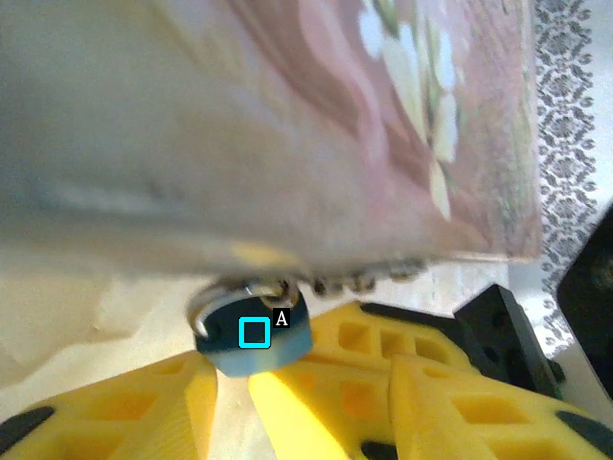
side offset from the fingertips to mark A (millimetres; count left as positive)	11
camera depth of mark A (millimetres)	85
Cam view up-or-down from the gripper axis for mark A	up
